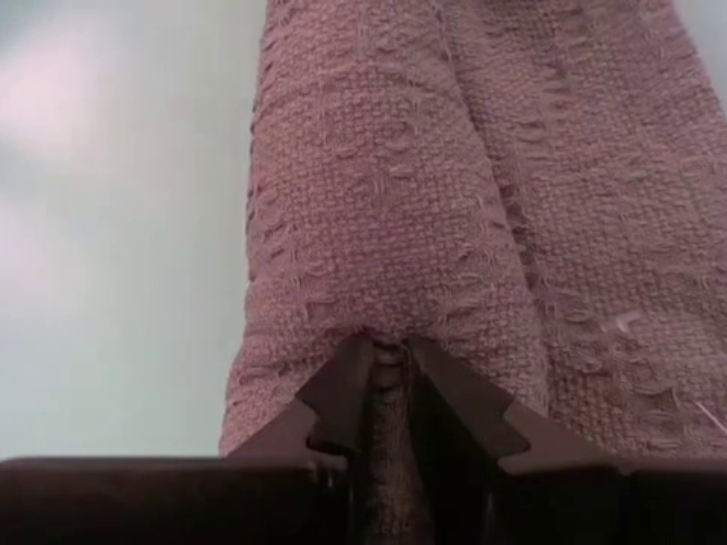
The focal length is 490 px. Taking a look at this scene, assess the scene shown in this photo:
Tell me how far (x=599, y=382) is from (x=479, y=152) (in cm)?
6.1

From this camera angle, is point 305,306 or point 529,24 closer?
point 305,306

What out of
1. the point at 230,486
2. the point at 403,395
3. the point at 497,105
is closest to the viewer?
the point at 230,486

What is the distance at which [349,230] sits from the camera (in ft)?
0.361

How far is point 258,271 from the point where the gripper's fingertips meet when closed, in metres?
0.035

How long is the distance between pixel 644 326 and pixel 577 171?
0.043 meters

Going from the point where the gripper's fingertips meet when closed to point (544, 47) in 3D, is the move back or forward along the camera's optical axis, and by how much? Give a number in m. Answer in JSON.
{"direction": "forward", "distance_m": 0.036}

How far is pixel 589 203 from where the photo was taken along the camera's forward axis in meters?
0.128

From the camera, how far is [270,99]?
12.7 cm

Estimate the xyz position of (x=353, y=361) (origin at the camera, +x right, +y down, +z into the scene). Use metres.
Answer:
(-0.002, 0.016, 0.090)

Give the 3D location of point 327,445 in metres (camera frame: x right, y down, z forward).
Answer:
(-0.004, 0.021, 0.060)

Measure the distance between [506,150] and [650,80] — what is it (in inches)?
1.74

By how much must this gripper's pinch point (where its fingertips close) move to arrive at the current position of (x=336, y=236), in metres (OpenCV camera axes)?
(-0.011, -0.027, 0.001)

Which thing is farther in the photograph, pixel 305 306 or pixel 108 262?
pixel 108 262

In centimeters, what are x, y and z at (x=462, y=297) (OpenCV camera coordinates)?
(2.1, 0.5, 10.5)

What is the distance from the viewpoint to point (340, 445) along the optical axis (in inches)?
2.40

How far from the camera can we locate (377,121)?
0.384 feet

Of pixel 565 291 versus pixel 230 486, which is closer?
pixel 230 486

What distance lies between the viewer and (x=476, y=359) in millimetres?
100

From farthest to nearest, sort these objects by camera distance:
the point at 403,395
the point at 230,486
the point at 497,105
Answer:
1. the point at 497,105
2. the point at 403,395
3. the point at 230,486

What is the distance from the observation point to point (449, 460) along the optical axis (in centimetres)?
7.7

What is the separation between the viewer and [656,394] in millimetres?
110

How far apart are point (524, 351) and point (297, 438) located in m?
0.059

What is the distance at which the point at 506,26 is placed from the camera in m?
0.148

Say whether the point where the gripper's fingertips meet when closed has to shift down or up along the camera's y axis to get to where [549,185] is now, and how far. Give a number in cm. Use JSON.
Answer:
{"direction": "up", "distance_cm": 4.2}
